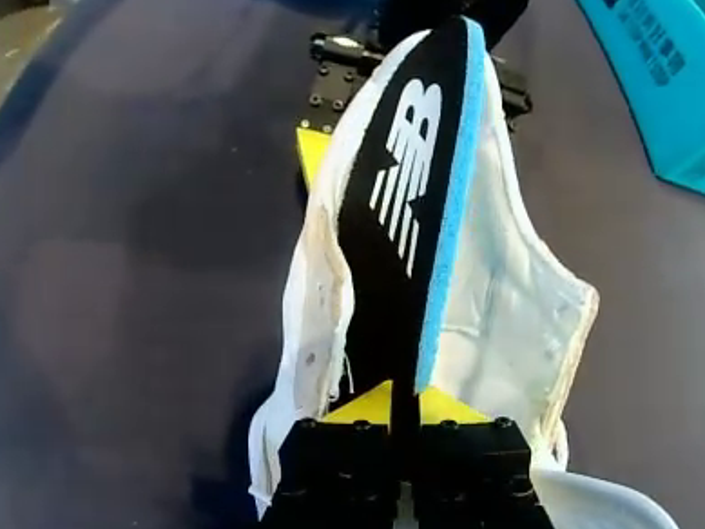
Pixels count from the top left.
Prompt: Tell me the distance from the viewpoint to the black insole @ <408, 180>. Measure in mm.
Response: Around 109mm.

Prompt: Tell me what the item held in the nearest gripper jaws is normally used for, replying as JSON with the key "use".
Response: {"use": "lining the inside of a shoe to cushion the foot"}

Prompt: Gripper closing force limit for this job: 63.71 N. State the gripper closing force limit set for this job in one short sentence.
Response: The gripper closing force limit is 63.71 N.

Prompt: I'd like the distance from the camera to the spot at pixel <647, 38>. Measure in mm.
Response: Somewhere near 256mm.

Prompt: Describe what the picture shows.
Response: A gripper with yellow-tipped jaws holds a black and blue insole over an opened white shoe on a dark surface, with part of a teal container at the upper right.

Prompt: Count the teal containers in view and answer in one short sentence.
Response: There is one teal container in view.

